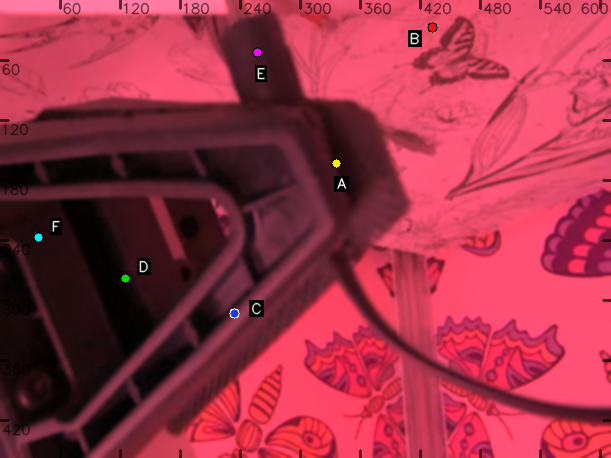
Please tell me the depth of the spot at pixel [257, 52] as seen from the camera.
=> 8.0 cm
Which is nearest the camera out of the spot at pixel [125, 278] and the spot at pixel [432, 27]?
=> the spot at pixel [125, 278]
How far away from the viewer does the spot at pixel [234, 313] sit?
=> 8.8 cm
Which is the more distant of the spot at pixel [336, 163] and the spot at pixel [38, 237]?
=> the spot at pixel [38, 237]
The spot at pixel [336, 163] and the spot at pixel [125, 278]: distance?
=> 5.5 cm
